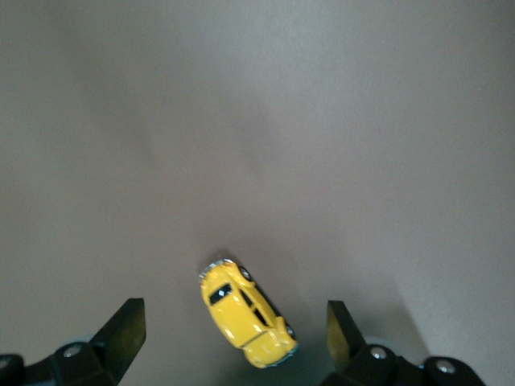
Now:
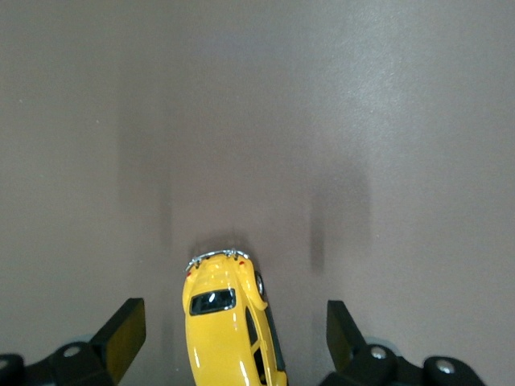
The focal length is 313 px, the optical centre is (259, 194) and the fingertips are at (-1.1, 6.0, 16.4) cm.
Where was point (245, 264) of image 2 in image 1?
[231, 265]
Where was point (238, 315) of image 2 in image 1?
[237, 296]
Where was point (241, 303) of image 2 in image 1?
[235, 288]
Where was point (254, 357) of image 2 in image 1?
[256, 314]
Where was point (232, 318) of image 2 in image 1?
[234, 299]
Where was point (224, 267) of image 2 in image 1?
[220, 272]
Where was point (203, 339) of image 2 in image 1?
[225, 318]
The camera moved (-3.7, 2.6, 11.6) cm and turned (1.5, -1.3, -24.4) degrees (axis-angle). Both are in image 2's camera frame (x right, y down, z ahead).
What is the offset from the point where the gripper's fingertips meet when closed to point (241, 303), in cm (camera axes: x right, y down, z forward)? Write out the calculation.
In image 1: (235, 288)
Lens distortion: small, but there's too little parallax to triangulate reliably
Depth ≈ 15.9 cm
Right of the camera = (x - centre x) × depth / focal length = (241 - 259) × 15.9 / 313 = -0.9 cm
Down from the camera = (y - centre y) × depth / focal length = (303 - 194) × 15.9 / 313 = 5.5 cm
From the fingertips = (right, down, depth) - fingertips = (-0.9, 5.5, 15.9) - (-1.1, 6.0, 16.4) = (0.2, -0.5, -0.5) cm
Would closing now pinch that exact spot? yes
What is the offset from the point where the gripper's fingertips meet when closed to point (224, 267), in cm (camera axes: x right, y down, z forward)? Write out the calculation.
In image 1: (220, 272)
Lens distortion: small, but there's too little parallax to triangulate reliably
Depth ≈ 17.0 cm
Right of the camera = (x - centre x) × depth / focal length = (224 - 259) × 17.0 / 313 = -1.9 cm
Down from the camera = (y - centre y) × depth / focal length = (267 - 194) × 17.0 / 313 = 4.0 cm
From the fingertips = (right, down, depth) - fingertips = (-1.9, 4.0, 17.0) - (-1.1, 6.0, 16.4) = (-0.8, -2.0, 0.6) cm
Would closing now pinch that exact spot? no
